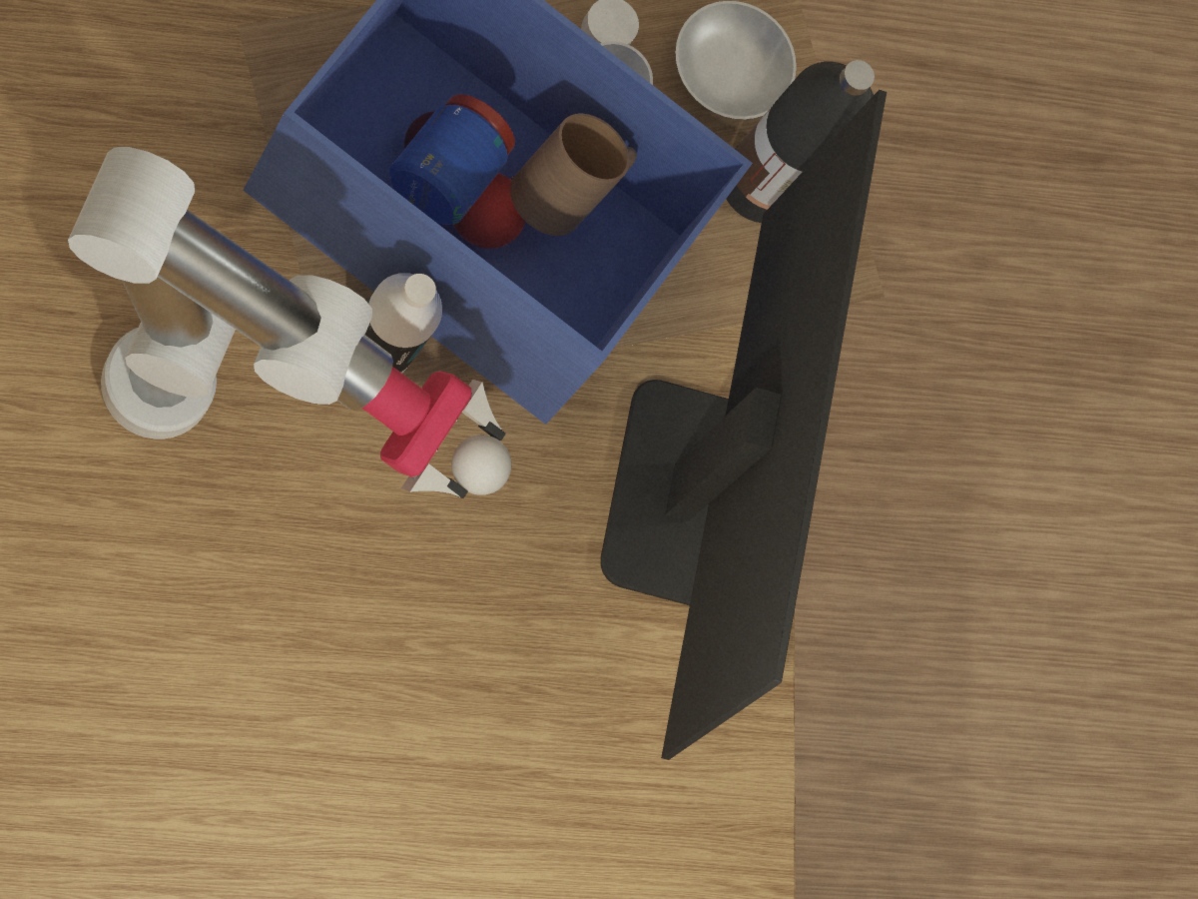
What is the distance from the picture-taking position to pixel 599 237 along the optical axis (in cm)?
386.7

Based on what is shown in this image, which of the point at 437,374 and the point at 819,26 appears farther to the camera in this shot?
the point at 819,26

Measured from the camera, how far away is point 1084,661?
4614 mm

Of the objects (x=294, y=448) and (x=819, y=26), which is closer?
(x=294, y=448)

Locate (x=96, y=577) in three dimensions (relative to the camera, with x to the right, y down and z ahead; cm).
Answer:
(-48.0, 12.2, 363.8)

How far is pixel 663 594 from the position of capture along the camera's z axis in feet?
12.384

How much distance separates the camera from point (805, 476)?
11.183ft

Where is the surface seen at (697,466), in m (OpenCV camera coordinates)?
(0.096, 0.017, 3.714)

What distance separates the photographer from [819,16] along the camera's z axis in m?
4.754

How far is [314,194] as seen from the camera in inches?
145.11

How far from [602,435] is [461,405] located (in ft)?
1.011

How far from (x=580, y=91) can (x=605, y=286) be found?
20.8 cm

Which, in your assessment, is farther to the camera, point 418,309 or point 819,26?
point 819,26

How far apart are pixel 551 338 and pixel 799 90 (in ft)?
1.146

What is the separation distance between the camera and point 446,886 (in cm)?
364.7

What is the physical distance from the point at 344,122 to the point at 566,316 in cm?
29.5

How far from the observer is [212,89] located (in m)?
3.803

